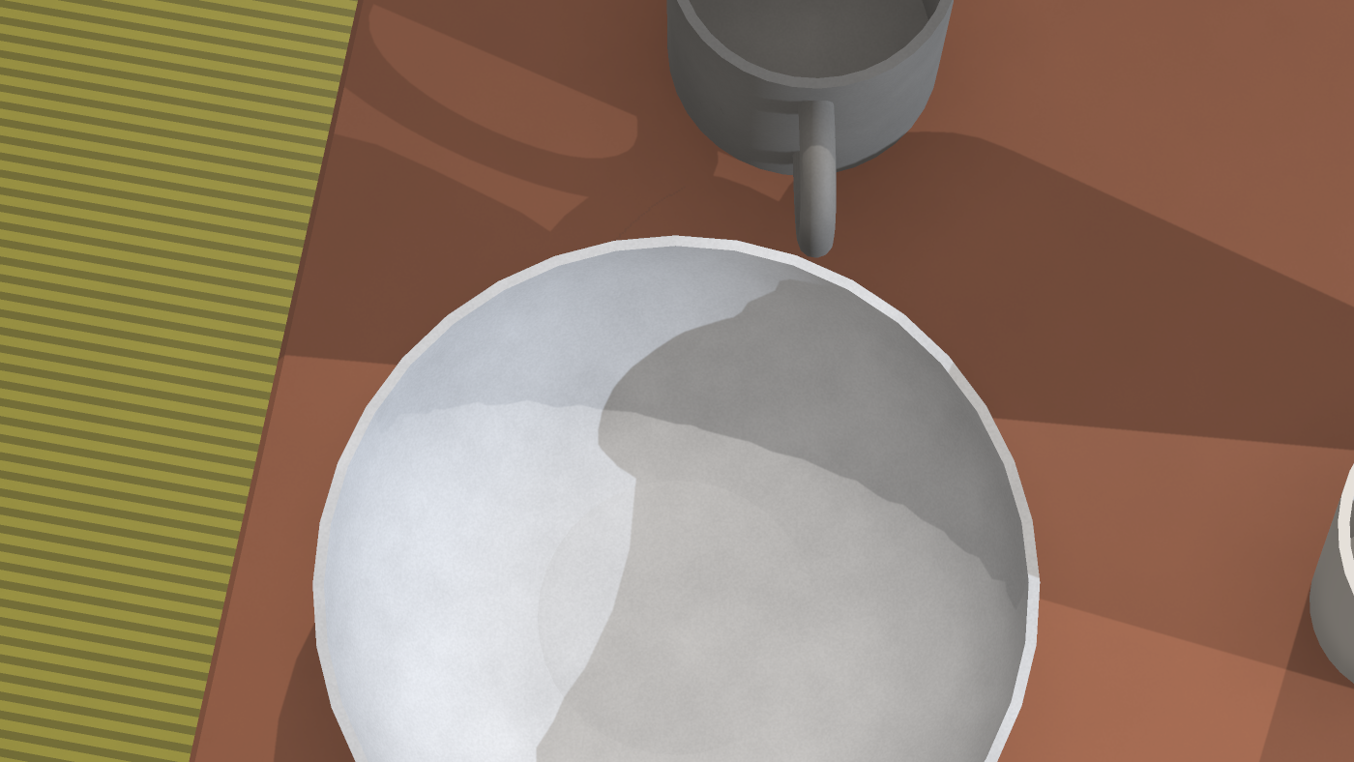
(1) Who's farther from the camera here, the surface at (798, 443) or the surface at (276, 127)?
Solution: The surface at (276, 127).
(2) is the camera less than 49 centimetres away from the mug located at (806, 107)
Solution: No.
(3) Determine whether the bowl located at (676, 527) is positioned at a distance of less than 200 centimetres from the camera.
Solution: Yes.
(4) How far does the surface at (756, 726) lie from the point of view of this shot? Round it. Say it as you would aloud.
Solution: Eighty-nine centimetres.
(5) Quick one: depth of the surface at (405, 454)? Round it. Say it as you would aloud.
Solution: Eighty-eight centimetres.
